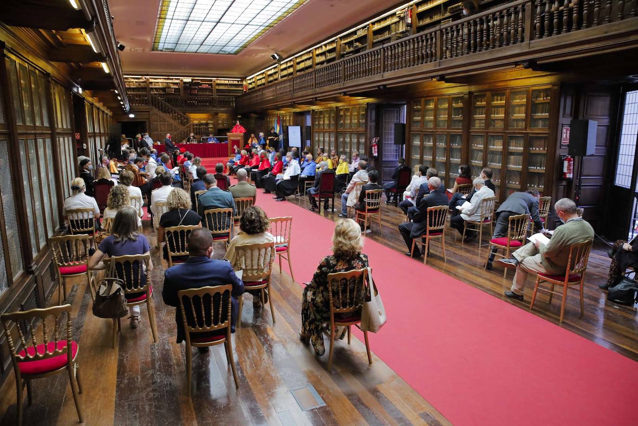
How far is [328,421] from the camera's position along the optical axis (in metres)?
2.86

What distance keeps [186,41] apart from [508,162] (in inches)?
546

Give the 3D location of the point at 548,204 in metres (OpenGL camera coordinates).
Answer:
(3.38, 0.12, -6.50)

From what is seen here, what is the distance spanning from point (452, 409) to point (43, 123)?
5735 mm

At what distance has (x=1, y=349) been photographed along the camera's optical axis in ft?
10.9

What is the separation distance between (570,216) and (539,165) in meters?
3.48

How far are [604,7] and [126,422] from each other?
6054mm

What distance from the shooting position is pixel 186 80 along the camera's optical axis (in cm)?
2384

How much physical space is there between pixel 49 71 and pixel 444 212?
5816mm

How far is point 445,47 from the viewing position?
757cm

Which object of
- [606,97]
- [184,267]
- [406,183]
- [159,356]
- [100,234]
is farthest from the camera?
[406,183]

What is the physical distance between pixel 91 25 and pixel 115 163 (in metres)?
8.65

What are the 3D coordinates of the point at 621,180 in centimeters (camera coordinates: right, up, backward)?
(478, 51, -698)

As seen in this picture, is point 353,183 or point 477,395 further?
point 353,183

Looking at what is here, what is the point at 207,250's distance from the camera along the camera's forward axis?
307 centimetres

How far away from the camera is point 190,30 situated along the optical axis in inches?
614

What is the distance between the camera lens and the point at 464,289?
513cm

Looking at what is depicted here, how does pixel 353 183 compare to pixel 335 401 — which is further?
pixel 353 183

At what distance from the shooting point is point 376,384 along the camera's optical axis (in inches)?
129

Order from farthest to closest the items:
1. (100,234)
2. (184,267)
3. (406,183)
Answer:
(406,183) > (100,234) > (184,267)

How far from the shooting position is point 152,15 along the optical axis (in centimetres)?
1308

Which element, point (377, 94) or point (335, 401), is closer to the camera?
point (335, 401)

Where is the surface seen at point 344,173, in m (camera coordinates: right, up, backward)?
(0.66, 1.01, -11.33)
